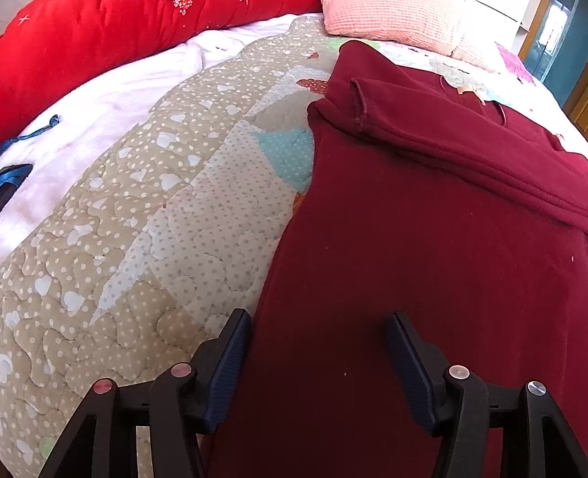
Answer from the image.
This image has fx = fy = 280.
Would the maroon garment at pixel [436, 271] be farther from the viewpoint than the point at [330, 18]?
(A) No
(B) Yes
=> A
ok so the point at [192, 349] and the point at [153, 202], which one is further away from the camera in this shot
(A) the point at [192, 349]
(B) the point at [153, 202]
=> B
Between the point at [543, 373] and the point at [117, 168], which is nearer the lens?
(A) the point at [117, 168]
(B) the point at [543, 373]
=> B
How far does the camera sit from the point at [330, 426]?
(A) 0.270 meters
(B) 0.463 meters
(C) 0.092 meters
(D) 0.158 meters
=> C
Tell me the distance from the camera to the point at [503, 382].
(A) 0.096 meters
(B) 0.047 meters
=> A
